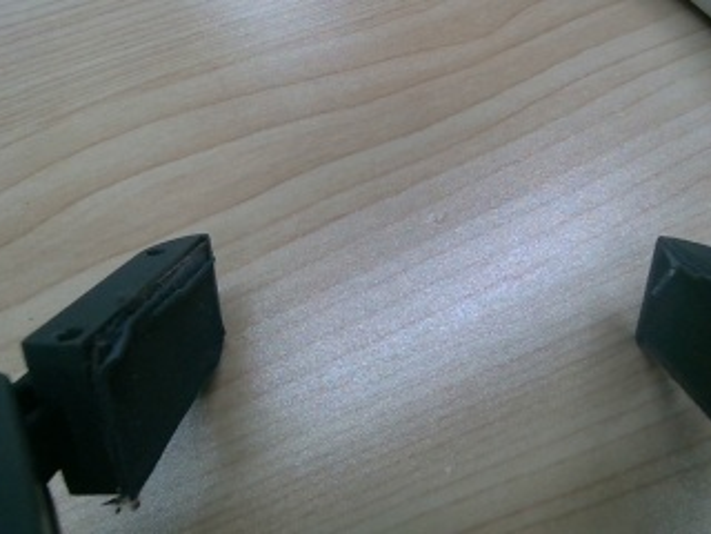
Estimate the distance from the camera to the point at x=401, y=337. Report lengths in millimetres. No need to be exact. 104 mm or so.
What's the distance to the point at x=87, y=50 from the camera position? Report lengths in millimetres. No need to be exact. About 142 mm.
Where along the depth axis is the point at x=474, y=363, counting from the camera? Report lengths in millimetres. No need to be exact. Approximately 101 mm.
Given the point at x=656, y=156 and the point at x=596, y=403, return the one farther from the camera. That would be the point at x=656, y=156.
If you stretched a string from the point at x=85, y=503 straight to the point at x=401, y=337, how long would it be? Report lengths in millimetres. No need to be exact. I'd say 64 mm.
